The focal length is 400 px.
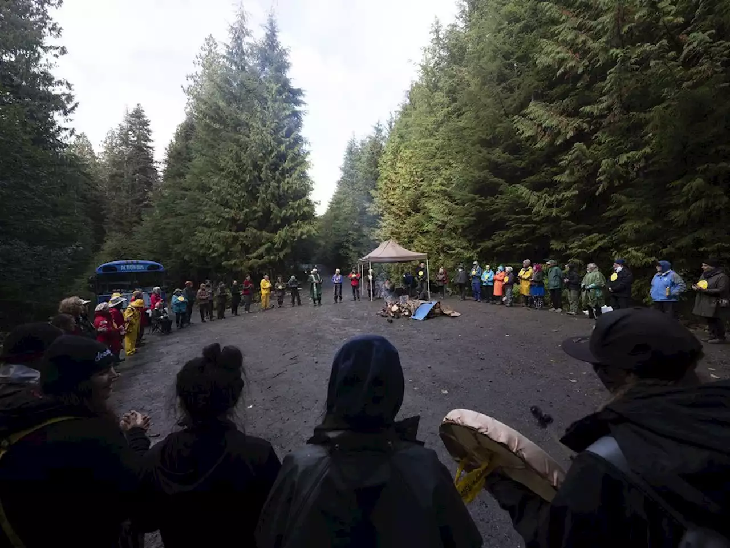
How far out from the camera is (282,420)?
19.3ft

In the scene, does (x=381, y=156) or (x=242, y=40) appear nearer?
(x=242, y=40)

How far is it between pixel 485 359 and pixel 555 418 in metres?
3.24

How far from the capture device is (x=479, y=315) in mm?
14734

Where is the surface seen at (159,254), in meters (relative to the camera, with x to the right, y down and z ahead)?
(-15.56, -1.49, 30.59)

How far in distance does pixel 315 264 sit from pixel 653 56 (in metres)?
38.5

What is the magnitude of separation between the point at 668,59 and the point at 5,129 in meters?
22.0

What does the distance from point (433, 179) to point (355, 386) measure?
1038 inches

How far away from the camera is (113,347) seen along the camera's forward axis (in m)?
8.86

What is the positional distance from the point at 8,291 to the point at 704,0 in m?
23.9

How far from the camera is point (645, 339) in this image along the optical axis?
4.56ft

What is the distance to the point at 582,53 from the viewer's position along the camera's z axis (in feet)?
50.1

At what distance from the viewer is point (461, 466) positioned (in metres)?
1.85

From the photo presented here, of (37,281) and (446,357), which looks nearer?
(446,357)

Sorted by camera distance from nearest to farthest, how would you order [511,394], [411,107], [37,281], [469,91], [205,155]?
[511,394] < [37,281] < [469,91] < [205,155] < [411,107]

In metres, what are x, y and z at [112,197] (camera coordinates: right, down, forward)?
(-24.94, -7.52, 39.84)

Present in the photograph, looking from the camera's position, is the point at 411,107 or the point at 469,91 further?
the point at 411,107

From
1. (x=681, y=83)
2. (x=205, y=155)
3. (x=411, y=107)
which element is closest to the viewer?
(x=681, y=83)

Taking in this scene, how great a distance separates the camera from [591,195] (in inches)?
636

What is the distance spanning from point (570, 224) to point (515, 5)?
11110 mm

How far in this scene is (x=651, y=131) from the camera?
39.7 ft

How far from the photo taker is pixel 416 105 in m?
35.4

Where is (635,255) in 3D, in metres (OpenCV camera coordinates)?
(8.66, -0.59, 12.93)
